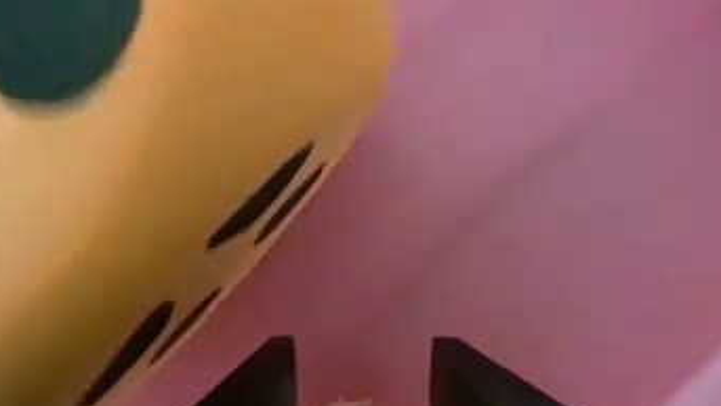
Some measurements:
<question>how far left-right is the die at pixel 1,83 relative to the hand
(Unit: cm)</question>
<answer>Looks like 3.3 centimeters to the left.</answer>
